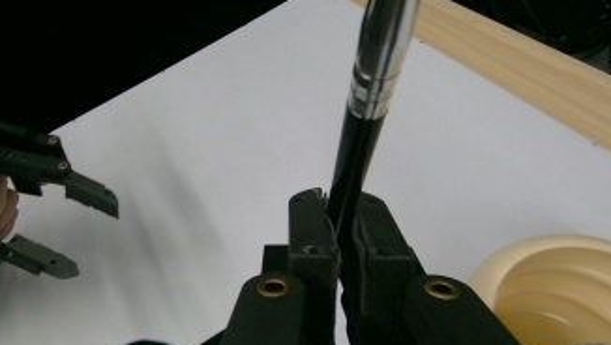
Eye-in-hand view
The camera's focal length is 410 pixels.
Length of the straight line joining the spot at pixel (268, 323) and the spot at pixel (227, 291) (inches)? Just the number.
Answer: 10.7
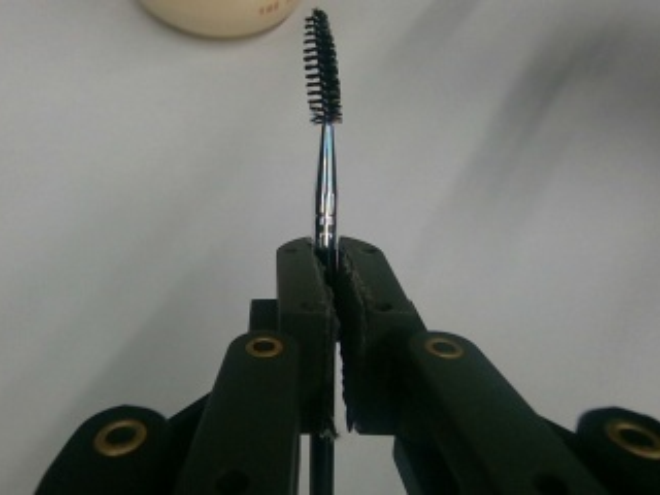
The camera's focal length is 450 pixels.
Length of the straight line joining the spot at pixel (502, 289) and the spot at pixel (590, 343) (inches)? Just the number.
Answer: 1.8
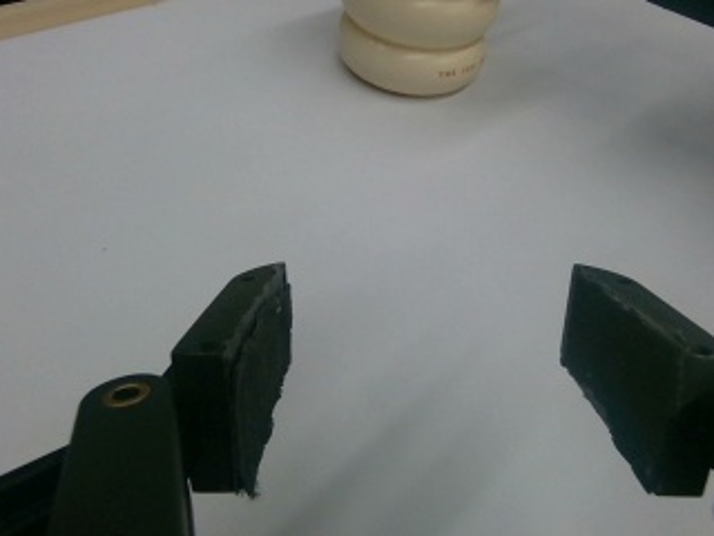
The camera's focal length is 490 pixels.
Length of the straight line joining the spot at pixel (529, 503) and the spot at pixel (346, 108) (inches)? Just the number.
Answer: 9.5
